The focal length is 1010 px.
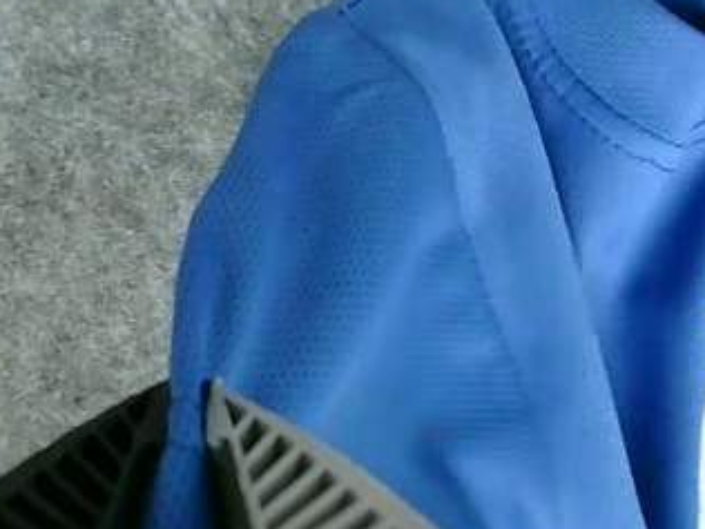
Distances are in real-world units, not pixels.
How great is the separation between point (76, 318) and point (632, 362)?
0.118 metres

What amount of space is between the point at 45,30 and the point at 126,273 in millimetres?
54

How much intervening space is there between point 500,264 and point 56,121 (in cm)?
9.6

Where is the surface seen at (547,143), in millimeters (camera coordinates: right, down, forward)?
(38, -24, 206)

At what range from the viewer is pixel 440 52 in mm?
191

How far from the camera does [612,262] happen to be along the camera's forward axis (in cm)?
21.4

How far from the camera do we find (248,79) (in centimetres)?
21.5

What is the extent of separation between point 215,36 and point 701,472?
13.5 cm

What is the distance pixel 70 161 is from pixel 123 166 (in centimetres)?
1.1

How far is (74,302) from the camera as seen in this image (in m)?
0.215

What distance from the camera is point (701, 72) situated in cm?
20.8

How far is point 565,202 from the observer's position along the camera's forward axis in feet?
0.685

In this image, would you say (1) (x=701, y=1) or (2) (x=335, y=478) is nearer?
(2) (x=335, y=478)

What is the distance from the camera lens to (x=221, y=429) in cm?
12.3

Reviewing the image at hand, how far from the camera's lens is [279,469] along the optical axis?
0.113 metres

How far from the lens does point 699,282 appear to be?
215 millimetres

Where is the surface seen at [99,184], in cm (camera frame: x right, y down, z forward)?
(-5.4, -1.7, 21.2)

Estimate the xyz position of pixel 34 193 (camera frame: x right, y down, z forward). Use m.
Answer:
(-0.068, -0.015, 0.210)

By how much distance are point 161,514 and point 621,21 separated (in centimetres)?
13.7

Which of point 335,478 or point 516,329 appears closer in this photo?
point 335,478
